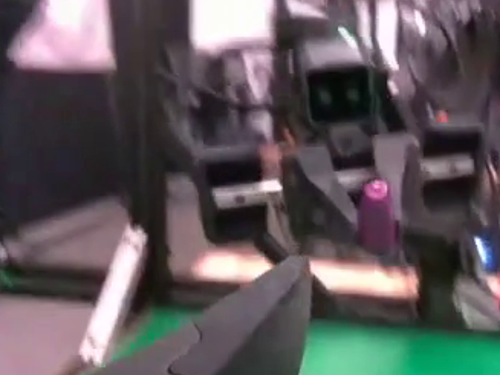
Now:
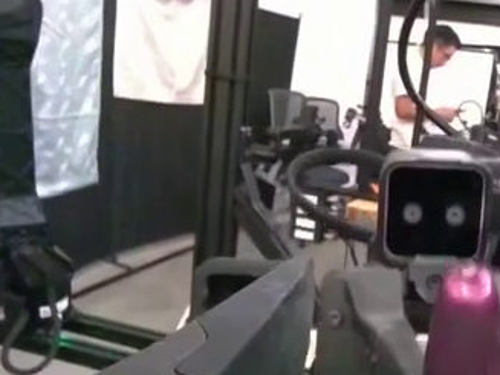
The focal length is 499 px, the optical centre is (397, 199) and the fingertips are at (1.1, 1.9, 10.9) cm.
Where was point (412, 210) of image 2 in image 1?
[324, 96]
